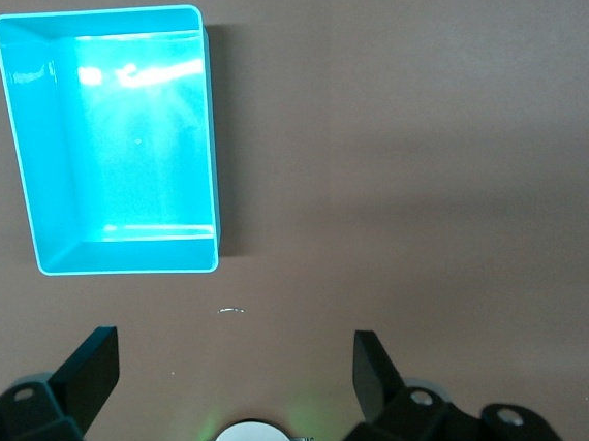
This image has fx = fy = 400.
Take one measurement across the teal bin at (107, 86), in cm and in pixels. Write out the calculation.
True size ≈ 32.2 cm
Edge pixels: (99, 11), (115, 271)
Apparent size = √((115 - 99)² + (271 - 11)²) = 260 px
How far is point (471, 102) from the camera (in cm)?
55.7
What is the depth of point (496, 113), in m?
0.56
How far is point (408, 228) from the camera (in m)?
0.60
